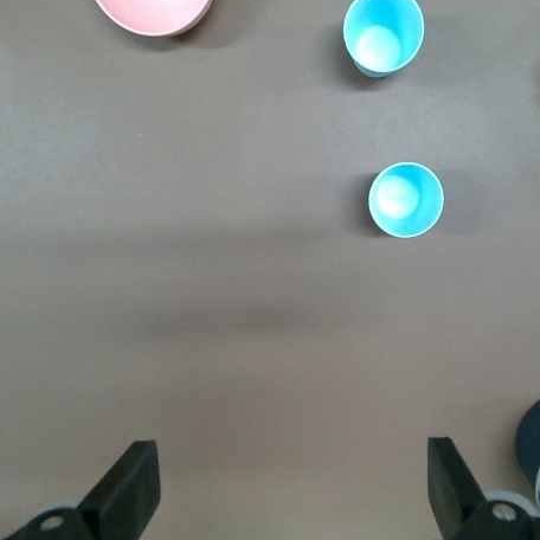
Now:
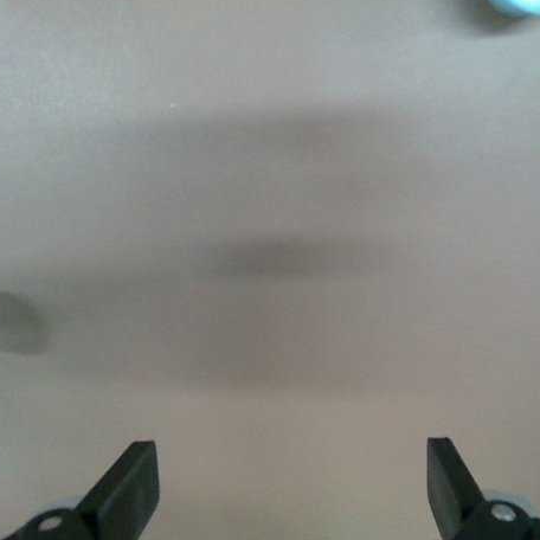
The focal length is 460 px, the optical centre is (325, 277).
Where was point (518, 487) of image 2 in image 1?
[414, 436]
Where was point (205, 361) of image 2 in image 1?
[157, 340]
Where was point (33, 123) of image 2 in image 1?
[28, 147]
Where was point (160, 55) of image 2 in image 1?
[132, 99]
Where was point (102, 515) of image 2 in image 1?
on the gripper
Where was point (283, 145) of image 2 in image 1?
[221, 163]
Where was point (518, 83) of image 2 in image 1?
[380, 120]
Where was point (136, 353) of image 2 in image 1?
[98, 336]
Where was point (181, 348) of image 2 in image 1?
[137, 329]
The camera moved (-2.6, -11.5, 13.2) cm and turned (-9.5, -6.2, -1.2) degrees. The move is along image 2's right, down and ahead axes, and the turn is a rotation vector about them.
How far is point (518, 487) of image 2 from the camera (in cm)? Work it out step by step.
In image 1: (414, 436)
Lens distortion: small
Corrected for the turn = (414, 436) rotated by (9.5, 6.2, 1.2) degrees = (459, 360)
Disparity in y = 360 - 487 = -127 px
Pixels from centre = 360 - 277 = 83 px
Depth = (focal length * move down - pixels from centre * move ahead) / disparity = (460 * (-11.5) - 83 * 13.2) / (-127) = (-5290 - 1095.6) / (-127) = -6385.6 / (-127) = 50.3 cm
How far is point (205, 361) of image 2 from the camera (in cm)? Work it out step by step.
In image 1: (157, 340)
Lens distortion: small
Corrected for the turn = (157, 340) rotated by (9.5, 6.2, 1.2) degrees = (212, 260)
Disparity in y = 260 - 361 = -101 px
Pixels from centre = 260 - 277 = -17 px
Depth = (focal length * move down - pixels from centre * move ahead) / disparity = (460 * (-11.5) - (-17) * 13.2) / (-101) = (-5290 - (-224.4)) / (-101) = -5065.6 / (-101) = 50.2 cm
